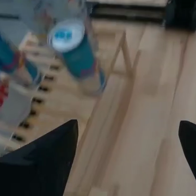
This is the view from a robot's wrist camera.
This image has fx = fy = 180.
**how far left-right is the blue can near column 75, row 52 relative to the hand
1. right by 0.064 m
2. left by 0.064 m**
2

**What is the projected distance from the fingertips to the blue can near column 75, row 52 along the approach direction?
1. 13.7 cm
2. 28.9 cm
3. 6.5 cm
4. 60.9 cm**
1

